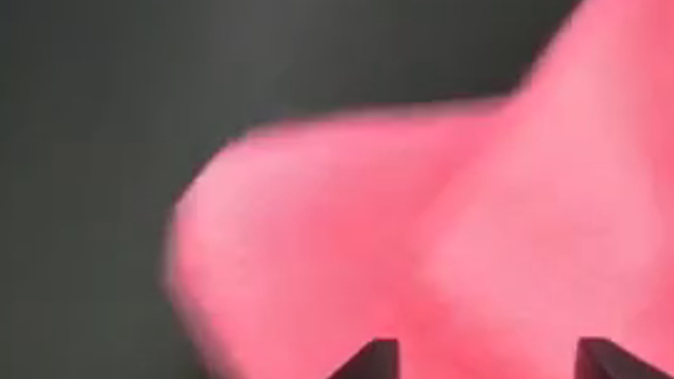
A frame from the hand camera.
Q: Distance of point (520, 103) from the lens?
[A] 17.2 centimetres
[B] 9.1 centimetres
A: A
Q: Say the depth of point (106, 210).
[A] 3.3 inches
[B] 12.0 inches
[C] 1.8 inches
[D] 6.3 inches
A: D
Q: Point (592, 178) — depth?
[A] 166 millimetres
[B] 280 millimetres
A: A
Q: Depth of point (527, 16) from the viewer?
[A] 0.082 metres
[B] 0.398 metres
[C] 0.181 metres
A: C
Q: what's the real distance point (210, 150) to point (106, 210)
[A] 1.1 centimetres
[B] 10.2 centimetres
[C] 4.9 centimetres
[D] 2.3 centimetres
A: D
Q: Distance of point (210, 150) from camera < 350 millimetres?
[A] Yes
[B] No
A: A
